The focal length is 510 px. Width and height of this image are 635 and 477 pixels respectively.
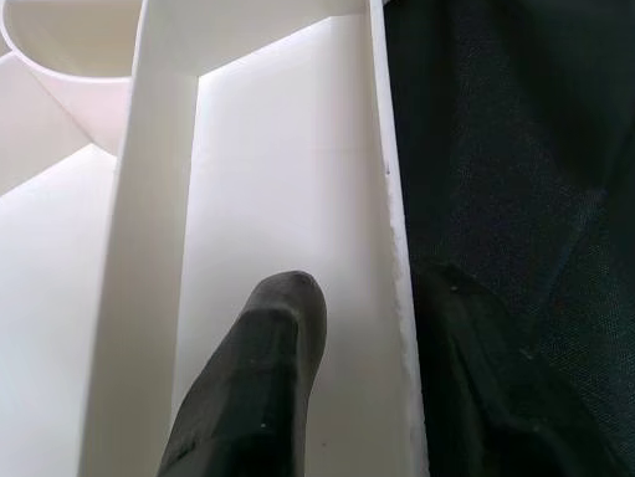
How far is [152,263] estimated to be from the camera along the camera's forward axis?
0.130 meters

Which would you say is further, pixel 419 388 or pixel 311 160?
pixel 311 160

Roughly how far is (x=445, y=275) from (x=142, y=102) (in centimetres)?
9.8

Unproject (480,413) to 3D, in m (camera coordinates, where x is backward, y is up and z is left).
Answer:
(-0.061, -0.021, -0.020)

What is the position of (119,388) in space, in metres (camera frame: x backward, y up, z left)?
(-0.103, -0.031, 0.041)

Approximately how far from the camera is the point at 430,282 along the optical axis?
3.16 inches

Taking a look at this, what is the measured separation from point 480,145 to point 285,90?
2.56 inches

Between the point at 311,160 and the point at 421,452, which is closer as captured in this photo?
the point at 421,452

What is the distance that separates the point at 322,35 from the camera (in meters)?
0.168

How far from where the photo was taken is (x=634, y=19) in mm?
170

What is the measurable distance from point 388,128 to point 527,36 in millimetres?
116

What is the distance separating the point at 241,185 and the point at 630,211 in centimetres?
11.1

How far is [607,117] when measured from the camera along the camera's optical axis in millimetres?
156

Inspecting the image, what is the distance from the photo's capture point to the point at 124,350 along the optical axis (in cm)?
10.9

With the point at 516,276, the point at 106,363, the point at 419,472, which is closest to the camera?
the point at 419,472

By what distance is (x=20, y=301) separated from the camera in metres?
0.155

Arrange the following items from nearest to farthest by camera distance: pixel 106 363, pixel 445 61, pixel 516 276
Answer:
pixel 106 363, pixel 516 276, pixel 445 61

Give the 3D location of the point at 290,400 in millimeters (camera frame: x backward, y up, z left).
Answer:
(-63, -20, 3)

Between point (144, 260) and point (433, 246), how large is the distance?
0.266ft

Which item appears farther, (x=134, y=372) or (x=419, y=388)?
(x=134, y=372)

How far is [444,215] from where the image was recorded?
0.153 m

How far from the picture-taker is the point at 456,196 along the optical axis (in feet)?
0.504
